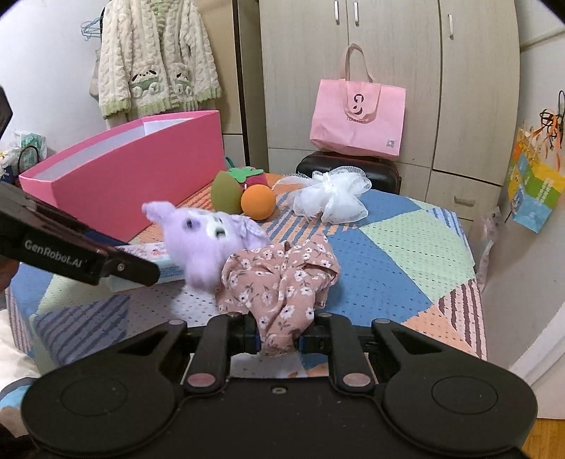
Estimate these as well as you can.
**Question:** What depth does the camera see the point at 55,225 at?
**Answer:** 109 millimetres

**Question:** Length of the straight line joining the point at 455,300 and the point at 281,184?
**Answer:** 286 millimetres

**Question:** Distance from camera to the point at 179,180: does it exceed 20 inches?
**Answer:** No

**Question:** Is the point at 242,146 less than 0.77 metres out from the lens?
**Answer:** No

